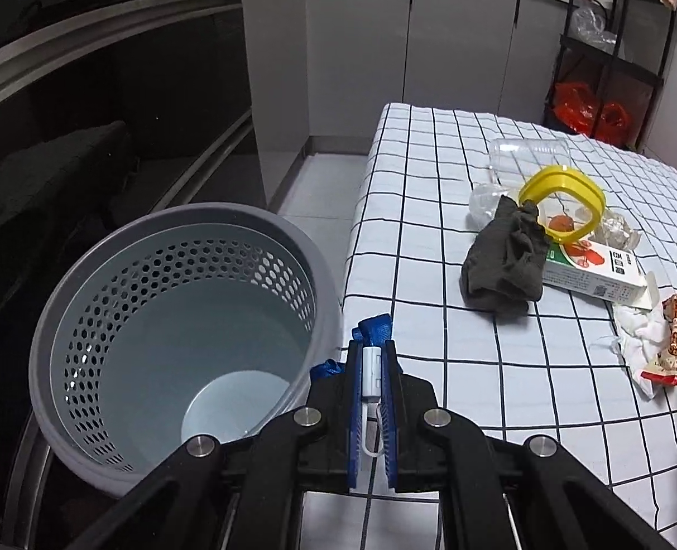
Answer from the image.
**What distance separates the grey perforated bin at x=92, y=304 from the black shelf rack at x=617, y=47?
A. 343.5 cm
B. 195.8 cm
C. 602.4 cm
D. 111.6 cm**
D

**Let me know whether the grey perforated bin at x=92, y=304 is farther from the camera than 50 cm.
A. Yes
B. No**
B

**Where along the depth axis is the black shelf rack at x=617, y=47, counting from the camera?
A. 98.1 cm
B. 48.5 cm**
B

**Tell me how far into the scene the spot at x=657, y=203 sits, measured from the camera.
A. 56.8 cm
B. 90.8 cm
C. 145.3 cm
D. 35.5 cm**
D

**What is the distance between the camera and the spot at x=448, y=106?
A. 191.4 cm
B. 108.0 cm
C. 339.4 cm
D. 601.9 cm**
B

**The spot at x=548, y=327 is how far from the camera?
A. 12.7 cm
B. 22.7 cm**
B

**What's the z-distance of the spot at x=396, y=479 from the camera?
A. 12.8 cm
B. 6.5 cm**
B

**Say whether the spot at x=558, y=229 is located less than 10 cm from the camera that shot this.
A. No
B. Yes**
A

